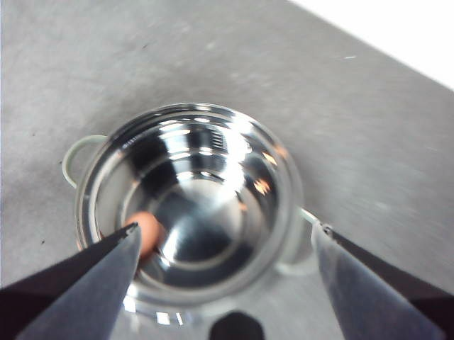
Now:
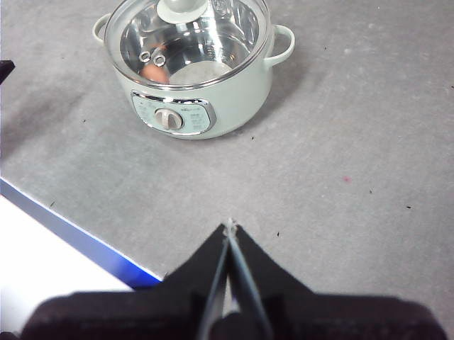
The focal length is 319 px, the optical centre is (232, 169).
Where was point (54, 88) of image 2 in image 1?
[15, 181]
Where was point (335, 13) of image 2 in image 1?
[375, 144]
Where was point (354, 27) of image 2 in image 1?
[394, 170]
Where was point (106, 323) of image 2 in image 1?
on the gripper
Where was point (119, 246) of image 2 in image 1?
out of view
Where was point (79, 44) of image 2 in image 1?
[57, 119]
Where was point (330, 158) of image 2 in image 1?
out of view
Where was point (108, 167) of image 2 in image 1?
hidden
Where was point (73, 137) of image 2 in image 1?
[25, 263]
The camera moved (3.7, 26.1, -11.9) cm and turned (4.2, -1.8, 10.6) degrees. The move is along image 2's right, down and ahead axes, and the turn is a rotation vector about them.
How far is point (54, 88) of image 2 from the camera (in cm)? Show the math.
In image 1: (15, 181)
Lens distortion: small
With the camera's turn undone = (15, 181) rotated by (-4.2, 1.8, -10.6) degrees = (35, 242)
Disparity in y = 242 - 88 = 154 px
Pixels from centre = 242 - 169 = 73 px
Depth = (focal length × move down - pixels from centre × move ahead) / disparity = (319 × 26.1 - 73 × (-11.9)) / 154 = (8325.9 - (-868.7)) / 154 = 9194.6 / 154 = 59.7 cm
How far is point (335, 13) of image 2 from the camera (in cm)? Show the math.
In image 1: (375, 144)
Lens distortion: small
With the camera's turn undone = (375, 144) rotated by (-4.2, 1.8, -10.6) degrees = (381, 140)
Disparity in y = 140 - 13 = 127 px
Pixels from centre = 140 - 169 = -29 px
Depth = (focal length × move down - pixels from centre × move ahead) / disparity = (319 × 26.1 - (-29) × (-11.9)) / 127 = (8325.9 - 345.1) / 127 = 7980.8 / 127 = 62.8 cm
